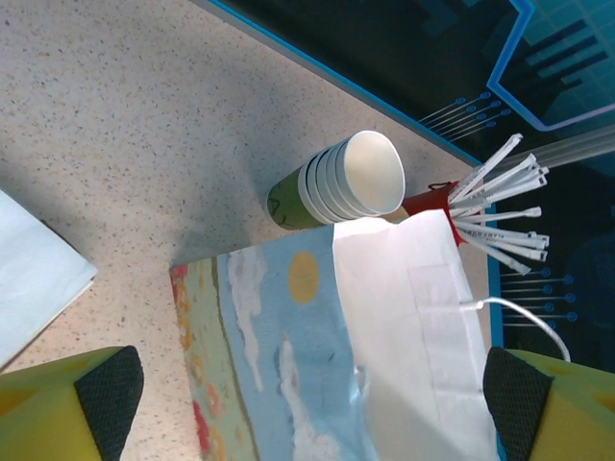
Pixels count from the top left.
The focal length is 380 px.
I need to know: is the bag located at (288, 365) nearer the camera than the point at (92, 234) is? Yes
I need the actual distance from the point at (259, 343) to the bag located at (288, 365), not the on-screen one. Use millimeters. 34 mm
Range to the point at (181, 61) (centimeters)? Roughly 46.0 cm from the viewpoint.
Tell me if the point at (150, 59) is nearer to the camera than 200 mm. No
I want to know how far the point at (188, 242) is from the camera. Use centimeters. I'd say 42.6 cm.
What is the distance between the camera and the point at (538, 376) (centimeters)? Roughly 7.3 cm.
